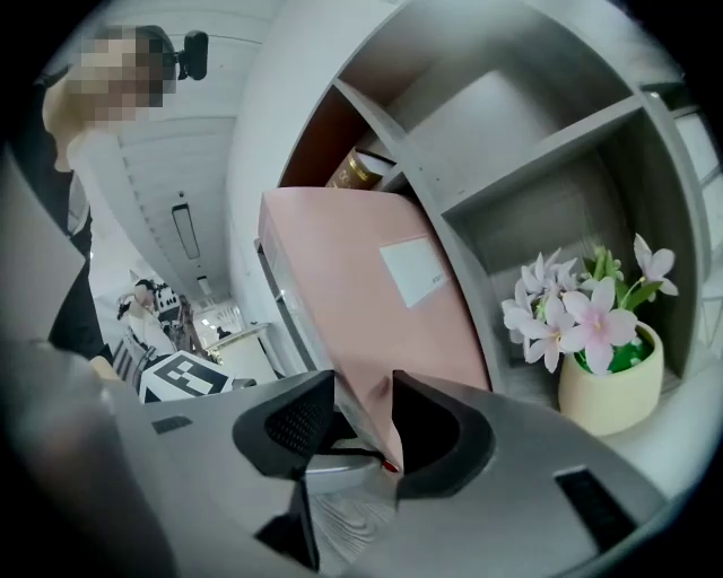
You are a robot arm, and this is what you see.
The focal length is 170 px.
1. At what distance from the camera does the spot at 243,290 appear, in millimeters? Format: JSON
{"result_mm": 2103}
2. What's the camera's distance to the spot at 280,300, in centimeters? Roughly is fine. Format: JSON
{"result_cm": 61}
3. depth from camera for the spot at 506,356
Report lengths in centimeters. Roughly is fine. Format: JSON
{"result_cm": 20}
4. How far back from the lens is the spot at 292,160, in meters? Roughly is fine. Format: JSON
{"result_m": 0.30}
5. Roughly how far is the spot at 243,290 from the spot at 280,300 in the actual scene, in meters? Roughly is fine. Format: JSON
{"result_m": 2.02}
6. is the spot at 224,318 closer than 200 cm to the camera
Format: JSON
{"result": false}
